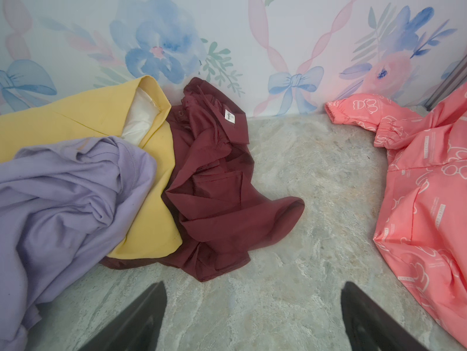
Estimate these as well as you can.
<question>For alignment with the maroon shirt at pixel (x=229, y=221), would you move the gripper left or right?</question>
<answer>left</answer>
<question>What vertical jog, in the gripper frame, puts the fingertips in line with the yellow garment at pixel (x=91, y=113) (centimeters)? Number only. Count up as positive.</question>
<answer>3.6</answer>
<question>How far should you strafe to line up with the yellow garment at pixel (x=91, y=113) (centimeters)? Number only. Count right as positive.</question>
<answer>-24.9</answer>
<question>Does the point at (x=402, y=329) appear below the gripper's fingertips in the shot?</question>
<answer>Yes</answer>
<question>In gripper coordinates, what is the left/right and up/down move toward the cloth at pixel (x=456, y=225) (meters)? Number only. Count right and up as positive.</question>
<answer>(0.306, -0.101)</answer>
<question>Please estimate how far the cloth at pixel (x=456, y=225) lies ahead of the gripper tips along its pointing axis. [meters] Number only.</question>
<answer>0.167</answer>
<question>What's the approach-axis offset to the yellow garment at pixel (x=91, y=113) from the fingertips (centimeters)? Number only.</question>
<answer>25.7</answer>
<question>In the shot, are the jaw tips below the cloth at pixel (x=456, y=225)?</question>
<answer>Yes</answer>
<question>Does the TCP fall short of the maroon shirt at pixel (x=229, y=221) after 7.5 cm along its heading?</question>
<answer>Yes</answer>
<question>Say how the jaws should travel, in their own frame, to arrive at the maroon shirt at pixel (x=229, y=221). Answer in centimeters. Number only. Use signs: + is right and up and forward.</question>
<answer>(-3.2, -8.9, 16.5)</answer>
